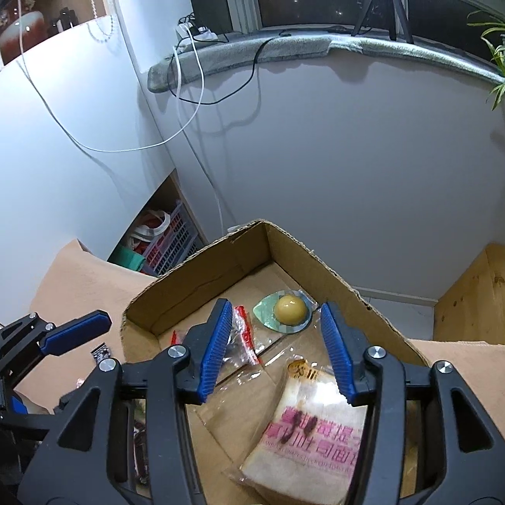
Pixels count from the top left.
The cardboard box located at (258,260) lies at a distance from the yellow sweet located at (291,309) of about 7 cm.
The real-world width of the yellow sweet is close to 3 cm.
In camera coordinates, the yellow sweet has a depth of 20 cm.
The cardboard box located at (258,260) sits 25 cm from the camera.
